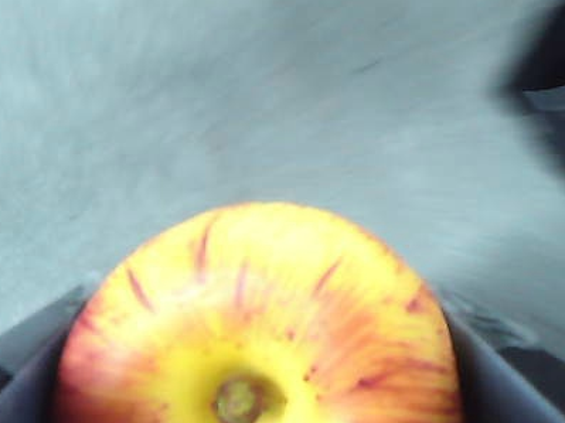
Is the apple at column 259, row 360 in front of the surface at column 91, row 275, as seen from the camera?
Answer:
Yes
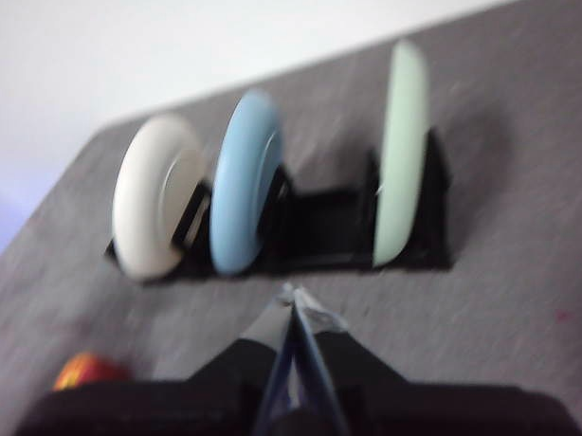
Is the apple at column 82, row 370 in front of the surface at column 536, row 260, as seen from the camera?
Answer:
No
